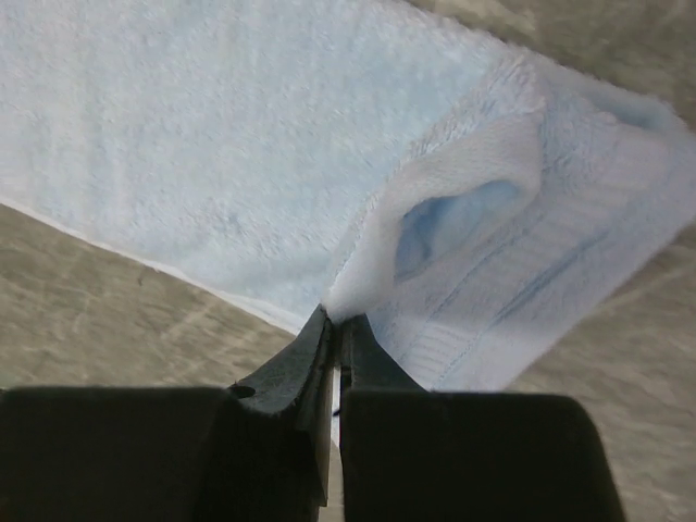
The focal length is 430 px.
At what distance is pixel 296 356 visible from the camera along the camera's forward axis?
3.76 inches

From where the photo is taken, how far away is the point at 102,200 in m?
0.214

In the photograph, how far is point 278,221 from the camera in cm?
19.3

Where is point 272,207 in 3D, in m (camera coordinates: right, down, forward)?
(-0.038, -0.023, 0.191)

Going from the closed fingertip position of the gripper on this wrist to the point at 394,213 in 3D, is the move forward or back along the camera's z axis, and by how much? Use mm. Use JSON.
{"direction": "back", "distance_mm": 18}

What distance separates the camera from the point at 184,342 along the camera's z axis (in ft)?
0.900

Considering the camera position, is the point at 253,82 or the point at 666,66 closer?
the point at 666,66

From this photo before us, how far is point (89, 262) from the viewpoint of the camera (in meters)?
0.257

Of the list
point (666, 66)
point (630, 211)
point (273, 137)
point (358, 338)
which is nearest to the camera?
point (358, 338)

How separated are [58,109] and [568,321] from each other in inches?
9.72

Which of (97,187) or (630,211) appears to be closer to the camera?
(630,211)

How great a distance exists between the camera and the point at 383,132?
6.44 inches

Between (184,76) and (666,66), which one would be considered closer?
(666,66)

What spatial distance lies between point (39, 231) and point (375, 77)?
22.6 cm

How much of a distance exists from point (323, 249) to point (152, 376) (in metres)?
0.193

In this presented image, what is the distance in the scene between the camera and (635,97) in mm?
137

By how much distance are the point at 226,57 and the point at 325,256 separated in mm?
92

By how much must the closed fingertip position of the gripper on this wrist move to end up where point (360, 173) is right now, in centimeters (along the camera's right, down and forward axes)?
(0.7, -5.4, 2.7)

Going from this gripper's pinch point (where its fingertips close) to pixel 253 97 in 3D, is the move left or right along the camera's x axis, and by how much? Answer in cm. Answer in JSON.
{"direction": "left", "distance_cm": 3.6}

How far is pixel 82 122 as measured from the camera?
0.627 ft

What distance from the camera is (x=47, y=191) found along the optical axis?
223mm

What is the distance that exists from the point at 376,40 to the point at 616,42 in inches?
2.99

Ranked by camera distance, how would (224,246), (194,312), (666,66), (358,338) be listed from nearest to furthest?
(358,338), (666,66), (224,246), (194,312)

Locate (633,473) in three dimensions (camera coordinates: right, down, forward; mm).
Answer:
(153, 118, 233)

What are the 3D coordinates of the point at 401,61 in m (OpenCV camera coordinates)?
(0.016, -0.069, 0.148)

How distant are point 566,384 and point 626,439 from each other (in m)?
0.050

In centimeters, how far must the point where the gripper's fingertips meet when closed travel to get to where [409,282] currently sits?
3.1
